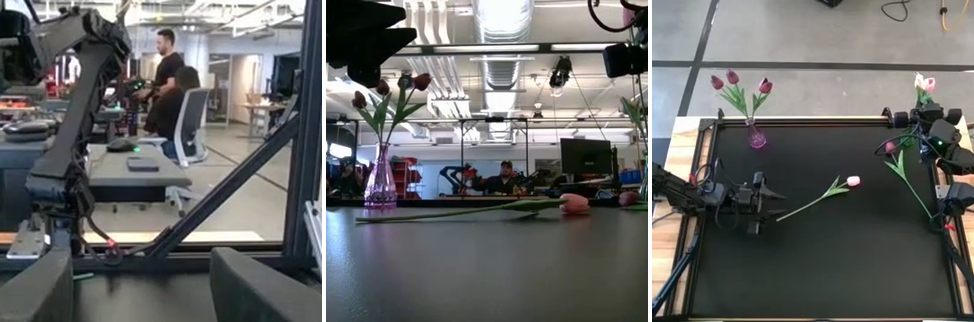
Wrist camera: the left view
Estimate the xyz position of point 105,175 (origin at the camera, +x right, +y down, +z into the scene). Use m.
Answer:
(-0.138, 0.036, 1.075)

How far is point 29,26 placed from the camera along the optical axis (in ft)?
1.59

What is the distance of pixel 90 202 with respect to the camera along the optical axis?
64.9cm

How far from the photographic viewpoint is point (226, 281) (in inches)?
3.76

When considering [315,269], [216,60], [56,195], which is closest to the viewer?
[56,195]

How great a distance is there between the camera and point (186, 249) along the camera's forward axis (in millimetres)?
706

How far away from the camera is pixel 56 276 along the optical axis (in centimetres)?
8.5

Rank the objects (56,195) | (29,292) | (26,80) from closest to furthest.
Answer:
(29,292), (26,80), (56,195)

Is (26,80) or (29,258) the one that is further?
(29,258)

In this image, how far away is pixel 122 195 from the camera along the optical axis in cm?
103.3

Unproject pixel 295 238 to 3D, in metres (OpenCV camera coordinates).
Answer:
(0.201, 0.118, 0.697)

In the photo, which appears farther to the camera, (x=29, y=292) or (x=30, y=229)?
(x=30, y=229)

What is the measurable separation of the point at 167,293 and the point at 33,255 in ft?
0.67

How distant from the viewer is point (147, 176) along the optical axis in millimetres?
1073

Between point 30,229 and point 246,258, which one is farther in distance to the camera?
point 30,229

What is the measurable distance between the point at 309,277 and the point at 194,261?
0.17 m

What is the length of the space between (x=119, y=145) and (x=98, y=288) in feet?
3.10

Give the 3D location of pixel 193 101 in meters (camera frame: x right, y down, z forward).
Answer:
(0.216, -0.421, 3.258)

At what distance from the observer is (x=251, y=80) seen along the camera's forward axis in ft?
16.42

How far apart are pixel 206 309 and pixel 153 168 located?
631 mm

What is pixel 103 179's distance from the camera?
103.7 cm

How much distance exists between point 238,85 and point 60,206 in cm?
457.4

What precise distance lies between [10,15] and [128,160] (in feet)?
2.60
